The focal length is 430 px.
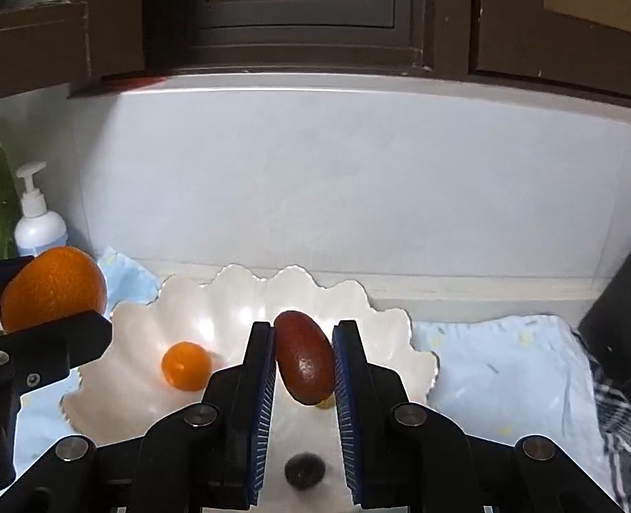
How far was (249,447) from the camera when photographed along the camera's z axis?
73 mm

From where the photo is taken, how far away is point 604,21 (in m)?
0.35

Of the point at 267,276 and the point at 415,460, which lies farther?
the point at 267,276

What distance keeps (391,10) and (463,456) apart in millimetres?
497

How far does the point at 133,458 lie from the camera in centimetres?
6.9

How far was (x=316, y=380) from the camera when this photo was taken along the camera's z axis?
113 millimetres

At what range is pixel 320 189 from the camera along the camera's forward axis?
40.0cm

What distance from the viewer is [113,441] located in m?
0.27

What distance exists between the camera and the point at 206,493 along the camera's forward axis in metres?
0.07

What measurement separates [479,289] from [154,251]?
357mm

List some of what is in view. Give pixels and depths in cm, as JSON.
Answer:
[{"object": "light blue cloth", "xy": [498, 364], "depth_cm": 38.2}, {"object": "dark round fruit", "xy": [305, 471], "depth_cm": 27.2}, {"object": "small orange", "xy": [186, 364], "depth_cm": 34.8}, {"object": "white scalloped bowl", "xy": [186, 302], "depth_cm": 40.5}]

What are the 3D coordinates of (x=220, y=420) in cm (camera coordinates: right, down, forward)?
(-1.8, 3.2, 7.6)

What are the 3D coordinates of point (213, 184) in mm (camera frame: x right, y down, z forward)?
(-99, -69, 404)

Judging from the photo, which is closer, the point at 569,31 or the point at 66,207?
the point at 569,31

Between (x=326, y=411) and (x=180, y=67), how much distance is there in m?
0.38

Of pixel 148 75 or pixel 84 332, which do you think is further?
pixel 148 75

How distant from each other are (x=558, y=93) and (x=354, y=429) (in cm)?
45.3

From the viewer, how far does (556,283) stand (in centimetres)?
43.4
